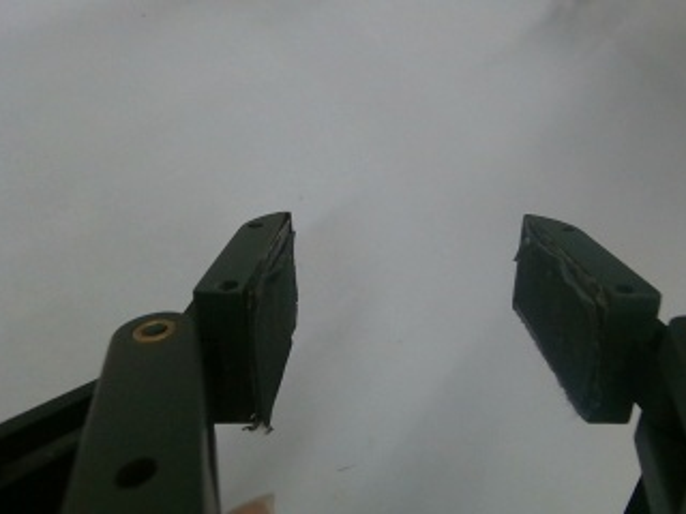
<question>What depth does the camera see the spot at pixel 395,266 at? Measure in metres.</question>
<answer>0.180 m</answer>
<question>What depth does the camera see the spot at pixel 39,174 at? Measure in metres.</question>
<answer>0.163 m</answer>
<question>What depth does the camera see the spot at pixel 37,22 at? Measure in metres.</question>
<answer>0.188 m</answer>
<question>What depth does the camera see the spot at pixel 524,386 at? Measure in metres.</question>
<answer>0.171 m</answer>
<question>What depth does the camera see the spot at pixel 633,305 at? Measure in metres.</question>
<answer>0.074 m</answer>
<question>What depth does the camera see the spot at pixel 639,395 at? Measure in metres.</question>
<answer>0.076 m</answer>
